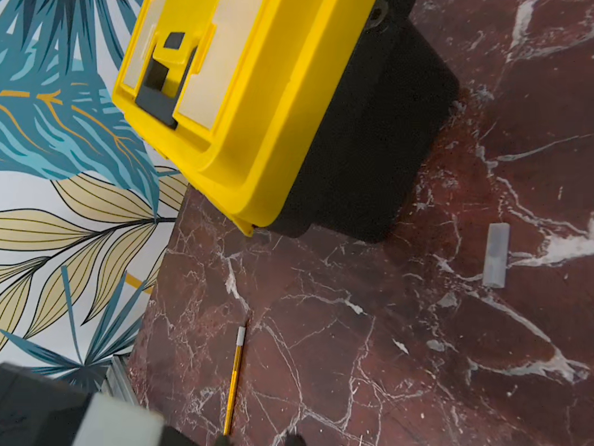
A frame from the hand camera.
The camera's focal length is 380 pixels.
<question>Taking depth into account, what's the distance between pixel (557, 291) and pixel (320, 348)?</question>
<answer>19.0cm.</answer>
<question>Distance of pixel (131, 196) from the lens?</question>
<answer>66.3cm.</answer>
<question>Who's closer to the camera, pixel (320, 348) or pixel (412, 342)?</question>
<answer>Pixel (412, 342).</answer>
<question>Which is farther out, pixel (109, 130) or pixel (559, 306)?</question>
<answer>Pixel (109, 130).</answer>
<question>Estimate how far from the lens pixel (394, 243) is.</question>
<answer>33.5cm.</answer>
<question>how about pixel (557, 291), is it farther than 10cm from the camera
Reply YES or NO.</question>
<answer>YES.</answer>
